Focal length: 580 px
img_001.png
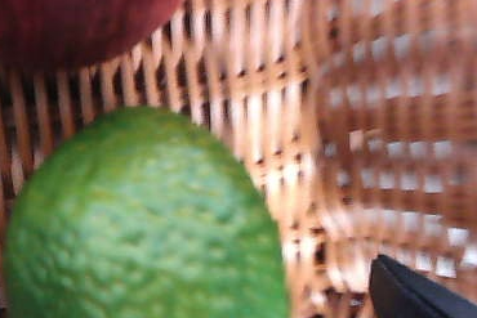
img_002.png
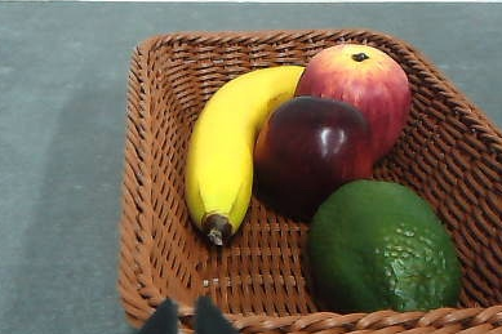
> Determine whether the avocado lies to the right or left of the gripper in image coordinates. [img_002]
right
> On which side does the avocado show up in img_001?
left
